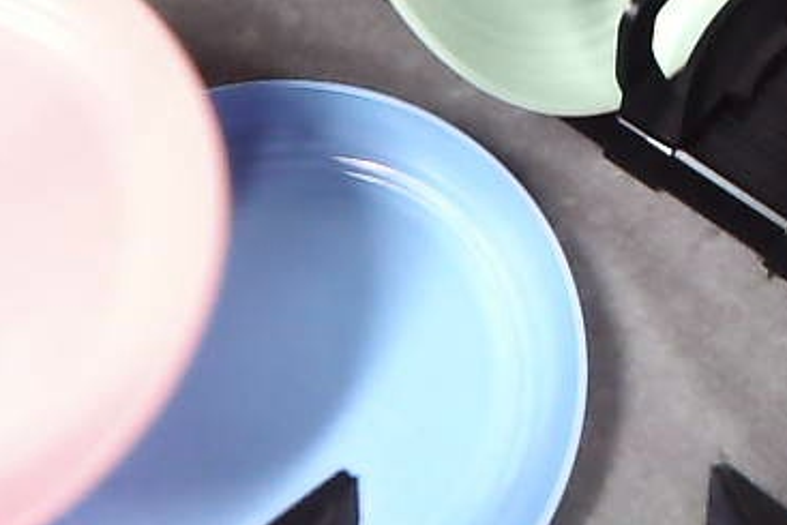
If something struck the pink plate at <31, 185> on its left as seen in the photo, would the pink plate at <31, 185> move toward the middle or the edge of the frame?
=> the middle
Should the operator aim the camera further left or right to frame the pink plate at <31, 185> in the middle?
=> left
